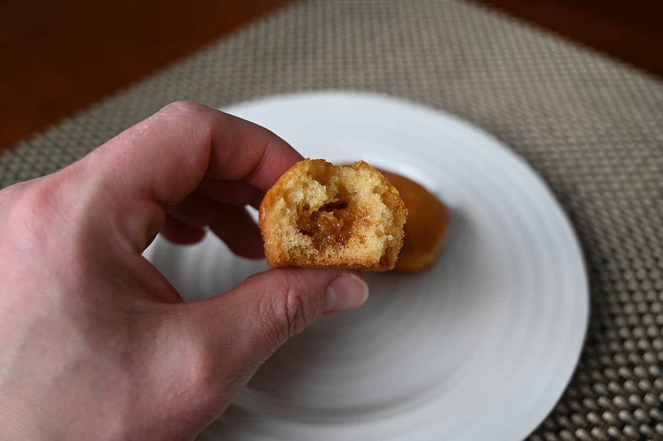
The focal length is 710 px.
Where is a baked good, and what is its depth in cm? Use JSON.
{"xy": [332, 218], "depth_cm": 22.1}
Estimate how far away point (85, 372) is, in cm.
18.3
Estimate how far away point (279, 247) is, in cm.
21.3
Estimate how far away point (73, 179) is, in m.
0.199
